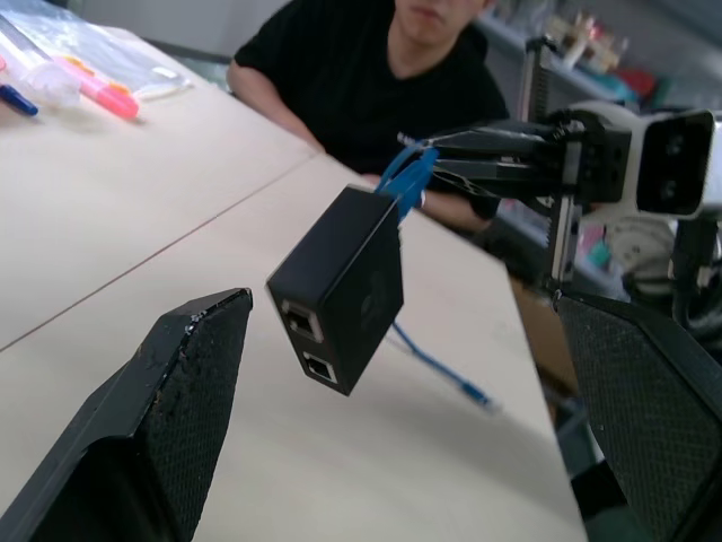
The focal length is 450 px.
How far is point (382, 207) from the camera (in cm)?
13.1
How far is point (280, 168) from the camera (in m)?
0.54
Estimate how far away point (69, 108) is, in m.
0.39
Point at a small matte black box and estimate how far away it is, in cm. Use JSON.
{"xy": [336, 288], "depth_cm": 11.5}
